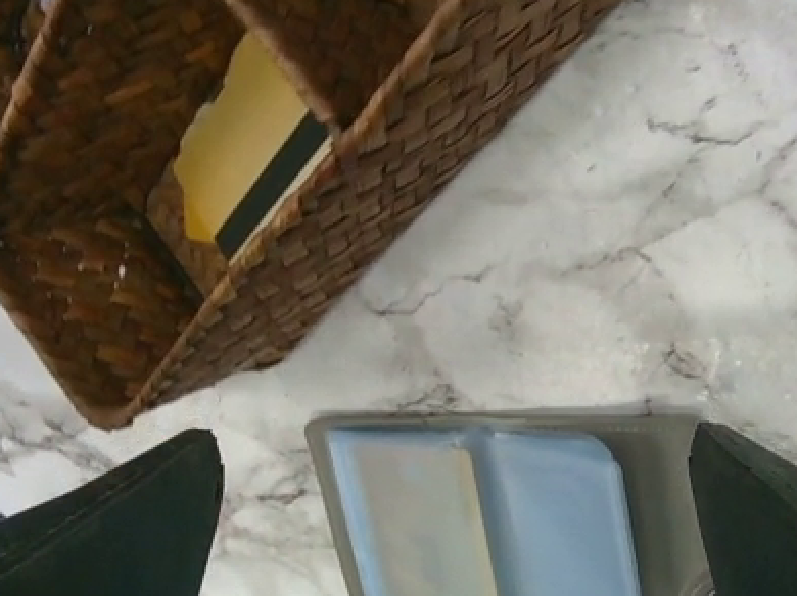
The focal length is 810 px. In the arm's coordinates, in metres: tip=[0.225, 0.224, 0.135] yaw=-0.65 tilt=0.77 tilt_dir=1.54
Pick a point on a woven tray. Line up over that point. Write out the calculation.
Woven tray: pixel (413, 60)
Where the gripper would land: (655, 311)
Gap right in the picture ~ -0.032 m
Gap up in the picture ~ 0.071 m
Picture right, in the arm's axes = (cos(yaw), sin(yaw)) = (cos(-0.65), sin(-0.65)) = (0.796, -0.605)
Picture up, in the arm's axes = (-sin(yaw), cos(yaw)) = (0.605, 0.796)
Move = gap right * picture right + gap up * picture up = -0.032 * (0.796, -0.605) + 0.071 * (0.605, 0.796) = (0.017, 0.076) m
Target = tip + move = (0.225, 0.224) + (0.017, 0.076) = (0.242, 0.300) m
Length of the move = sqrt(0.017**2 + 0.076**2) = 0.078 m
Lined up before moving (within 0.02 m)? 0.078 >= 0.02, so no
